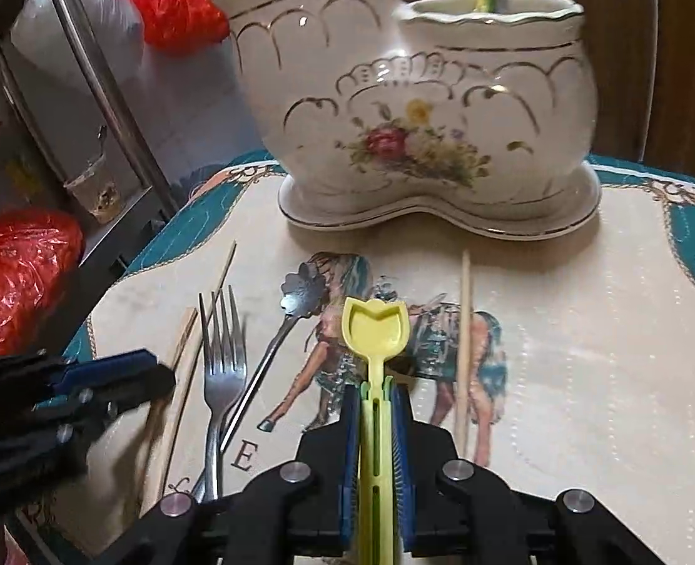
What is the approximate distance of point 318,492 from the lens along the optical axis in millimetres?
74

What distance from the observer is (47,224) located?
40.8 cm

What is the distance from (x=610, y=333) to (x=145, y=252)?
0.310 meters

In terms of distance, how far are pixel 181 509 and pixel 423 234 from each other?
17.5cm

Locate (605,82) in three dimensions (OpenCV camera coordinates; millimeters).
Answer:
(641, -524, 719)

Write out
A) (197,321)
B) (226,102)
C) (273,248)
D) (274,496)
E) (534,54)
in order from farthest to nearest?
(226,102), (273,248), (197,321), (534,54), (274,496)

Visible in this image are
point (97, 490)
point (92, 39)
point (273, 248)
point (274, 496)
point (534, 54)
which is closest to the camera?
point (274, 496)

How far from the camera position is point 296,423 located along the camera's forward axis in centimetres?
14.9

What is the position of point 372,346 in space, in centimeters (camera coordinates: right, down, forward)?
(0.9, 2.3, 13.7)

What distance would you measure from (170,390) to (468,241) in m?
0.170

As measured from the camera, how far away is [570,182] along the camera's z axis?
0.157m

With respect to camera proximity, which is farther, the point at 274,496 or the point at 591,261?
the point at 591,261

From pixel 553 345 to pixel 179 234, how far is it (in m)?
0.260

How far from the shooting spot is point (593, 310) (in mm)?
144

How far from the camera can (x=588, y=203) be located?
0.528ft

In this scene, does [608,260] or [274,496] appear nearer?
[274,496]

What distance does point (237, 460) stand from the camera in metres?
0.143

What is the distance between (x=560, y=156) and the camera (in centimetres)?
13.5

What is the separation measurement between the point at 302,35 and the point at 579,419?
18.2cm

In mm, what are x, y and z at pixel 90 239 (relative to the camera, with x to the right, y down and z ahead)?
(-364, -66, 455)

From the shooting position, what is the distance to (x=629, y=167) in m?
0.200

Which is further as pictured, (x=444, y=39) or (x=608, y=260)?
(x=608, y=260)

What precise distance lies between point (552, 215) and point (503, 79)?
74mm
